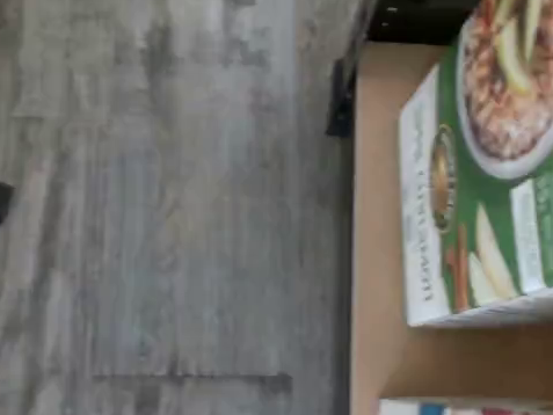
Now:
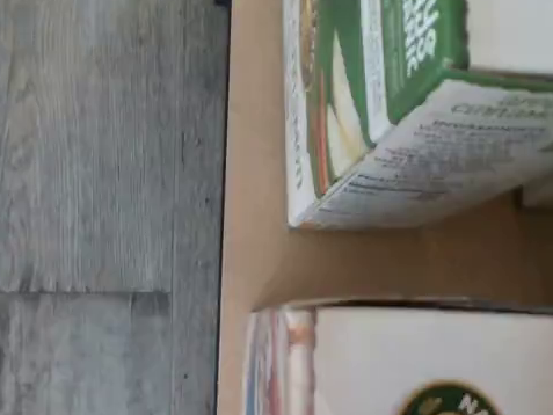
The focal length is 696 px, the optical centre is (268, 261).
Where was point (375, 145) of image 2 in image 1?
[525, 294]
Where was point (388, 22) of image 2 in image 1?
[544, 221]
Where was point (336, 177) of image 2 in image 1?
[478, 305]
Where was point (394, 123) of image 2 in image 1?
[549, 286]
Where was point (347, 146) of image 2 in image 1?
[494, 287]
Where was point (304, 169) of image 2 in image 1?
[435, 289]
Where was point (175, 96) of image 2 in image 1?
[294, 211]
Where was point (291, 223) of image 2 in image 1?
[412, 323]
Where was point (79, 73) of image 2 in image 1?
[215, 193]
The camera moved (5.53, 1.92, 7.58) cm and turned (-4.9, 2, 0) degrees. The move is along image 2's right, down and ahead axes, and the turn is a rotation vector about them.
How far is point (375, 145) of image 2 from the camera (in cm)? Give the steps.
Same point in image 1: (525, 294)
Lens distortion: small
With the camera's turn undone = (525, 294) rotated by (4.9, -2, 0) degrees = (498, 234)
Parallax in x = 498 - 375 = 123 px
Pixels from centre = 498 - 268 = 230 px
Depth = (focal length * move right - pixels from centre * move ahead) / parallax = (696 * 5.53 - 230 * 7.58) / 123 = (3848.88 - 1743.4) / 123 = 2105.48 / 123 = 17.1 cm
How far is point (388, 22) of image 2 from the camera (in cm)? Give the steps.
Same point in image 1: (544, 221)
Lens distortion: small
With the camera's turn undone = (544, 221) rotated by (4.9, -2, 0) degrees = (518, 162)
Parallax in y = 162 - 22 = 140 px
Pixels from centre = 162 - 261 = -99 px
Depth = (focal length * move down - pixels from centre * move ahead) / parallax = (696 * 1.92 - (-99) * 7.58) / 140 = (1336.32 - (-750.42)) / 140 = 2086.74 / 140 = 14.9 cm
